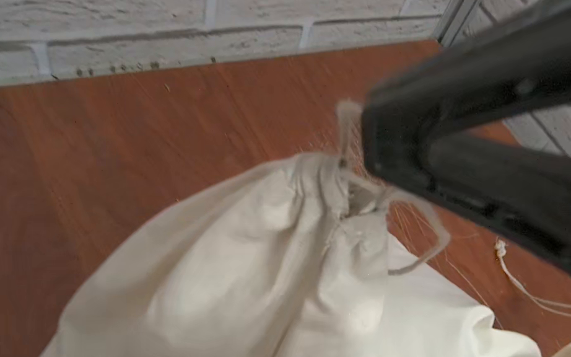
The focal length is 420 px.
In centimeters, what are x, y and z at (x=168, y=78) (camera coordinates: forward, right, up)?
(50.0, -12.3, 9.6)

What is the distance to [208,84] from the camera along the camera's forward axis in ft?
1.669

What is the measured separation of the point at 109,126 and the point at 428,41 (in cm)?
49.6

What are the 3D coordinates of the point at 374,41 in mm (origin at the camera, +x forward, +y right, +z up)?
(670, 141, 190)

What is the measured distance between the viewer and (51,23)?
444 millimetres

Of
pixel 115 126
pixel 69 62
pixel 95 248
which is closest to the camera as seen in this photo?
pixel 95 248

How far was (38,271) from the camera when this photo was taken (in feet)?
1.114

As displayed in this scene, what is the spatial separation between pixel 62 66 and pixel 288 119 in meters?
0.232

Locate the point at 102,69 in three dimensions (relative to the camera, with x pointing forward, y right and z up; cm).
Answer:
(49.5, -18.9, 10.1)

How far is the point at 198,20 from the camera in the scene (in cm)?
51.2

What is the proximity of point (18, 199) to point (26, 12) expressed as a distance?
0.525ft

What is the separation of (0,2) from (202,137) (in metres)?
0.186

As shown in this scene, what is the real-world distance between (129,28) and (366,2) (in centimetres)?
30.8

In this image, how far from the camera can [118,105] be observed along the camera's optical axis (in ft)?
1.506

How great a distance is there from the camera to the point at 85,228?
1.217 feet

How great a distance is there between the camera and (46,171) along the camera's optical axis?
15.59 inches

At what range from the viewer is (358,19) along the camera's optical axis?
0.621 m

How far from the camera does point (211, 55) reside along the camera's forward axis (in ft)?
1.802

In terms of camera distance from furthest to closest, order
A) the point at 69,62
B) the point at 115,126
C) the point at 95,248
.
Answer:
the point at 69,62
the point at 115,126
the point at 95,248

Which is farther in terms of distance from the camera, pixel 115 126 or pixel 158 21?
pixel 158 21

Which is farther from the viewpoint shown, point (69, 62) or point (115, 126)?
point (69, 62)

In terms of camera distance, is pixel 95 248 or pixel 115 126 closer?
pixel 95 248

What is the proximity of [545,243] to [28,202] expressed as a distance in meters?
0.392
